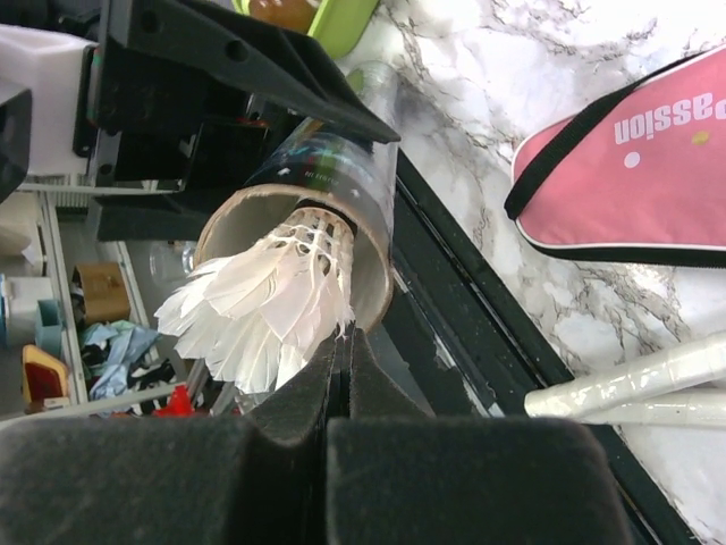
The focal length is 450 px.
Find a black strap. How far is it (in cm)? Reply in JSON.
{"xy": [546, 161], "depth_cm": 34.0}
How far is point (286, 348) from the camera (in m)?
0.145
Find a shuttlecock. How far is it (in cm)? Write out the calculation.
Location: (253, 312)
Edge pixels: (203, 357), (351, 230)
Size in pixels = sqrt((351 - 203)^2 + (357 - 230)^2) = 195 px
Real size ≈ 7.0 cm
Distance = focal length * real size / size in pixels = 450 * 7.0 / 195 = 16.2 cm
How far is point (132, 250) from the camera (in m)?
2.590
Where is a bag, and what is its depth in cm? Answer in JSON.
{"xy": [621, 182], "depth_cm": 29.7}
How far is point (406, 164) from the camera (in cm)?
49.2
